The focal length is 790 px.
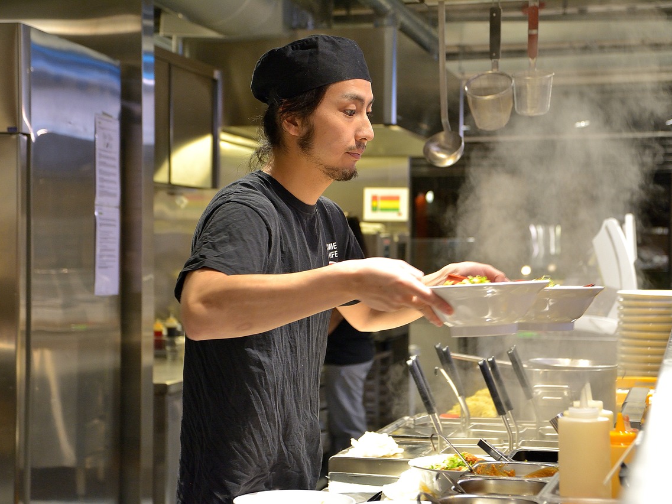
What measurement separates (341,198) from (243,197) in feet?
18.8

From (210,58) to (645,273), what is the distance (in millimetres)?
8728

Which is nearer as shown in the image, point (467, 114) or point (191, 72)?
point (191, 72)

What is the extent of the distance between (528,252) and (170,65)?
7539 mm

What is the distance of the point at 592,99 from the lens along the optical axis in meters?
8.64

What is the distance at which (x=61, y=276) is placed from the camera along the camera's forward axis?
3011 millimetres

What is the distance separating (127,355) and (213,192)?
188 cm

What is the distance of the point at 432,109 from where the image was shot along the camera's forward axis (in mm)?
5078

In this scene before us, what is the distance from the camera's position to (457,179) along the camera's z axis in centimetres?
1255

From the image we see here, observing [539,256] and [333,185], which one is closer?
[333,185]

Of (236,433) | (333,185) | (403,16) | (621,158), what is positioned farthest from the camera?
(621,158)

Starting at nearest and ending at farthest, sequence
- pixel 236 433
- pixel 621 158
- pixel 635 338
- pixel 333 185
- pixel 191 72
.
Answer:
pixel 236 433, pixel 635 338, pixel 191 72, pixel 333 185, pixel 621 158

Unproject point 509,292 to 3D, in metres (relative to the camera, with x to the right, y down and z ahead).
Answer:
(0.29, 0.07, 1.30)

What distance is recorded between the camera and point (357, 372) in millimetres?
4732

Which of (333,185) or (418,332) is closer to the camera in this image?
(418,332)

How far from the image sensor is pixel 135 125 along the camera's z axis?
11.5ft

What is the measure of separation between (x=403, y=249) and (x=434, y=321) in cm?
575

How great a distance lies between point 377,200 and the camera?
7.31 m

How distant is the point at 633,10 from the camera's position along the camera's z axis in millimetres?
5770

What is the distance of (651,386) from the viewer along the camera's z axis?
231cm

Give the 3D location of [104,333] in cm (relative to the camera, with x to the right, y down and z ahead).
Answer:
(-98, 35, 332)

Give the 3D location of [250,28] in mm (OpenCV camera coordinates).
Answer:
(-470, -1236, 4334)

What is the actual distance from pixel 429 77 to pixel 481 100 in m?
2.18
